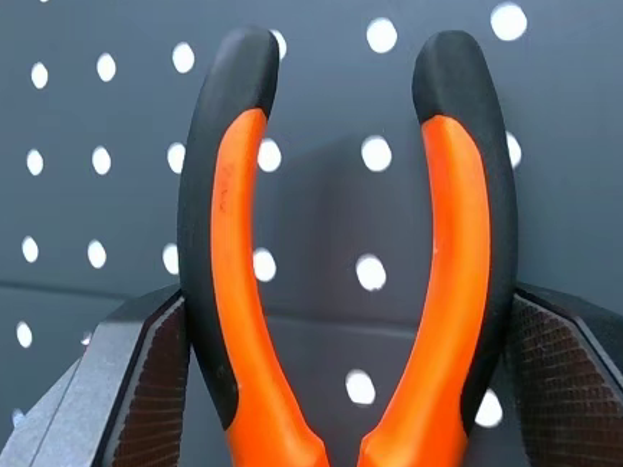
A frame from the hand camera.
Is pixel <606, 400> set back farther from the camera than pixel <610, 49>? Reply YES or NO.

NO

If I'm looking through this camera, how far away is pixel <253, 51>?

Around 9.3 centimetres

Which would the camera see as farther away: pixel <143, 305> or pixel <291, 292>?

Pixel <291, 292>

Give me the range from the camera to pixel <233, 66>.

Around 9.2 centimetres

